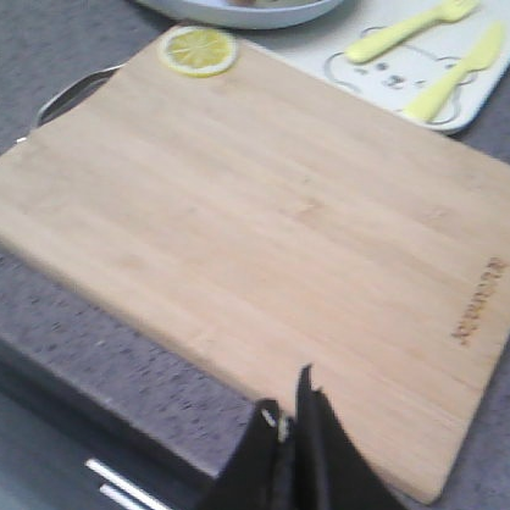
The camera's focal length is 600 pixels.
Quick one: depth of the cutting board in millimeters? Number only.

370

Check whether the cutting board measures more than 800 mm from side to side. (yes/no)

No

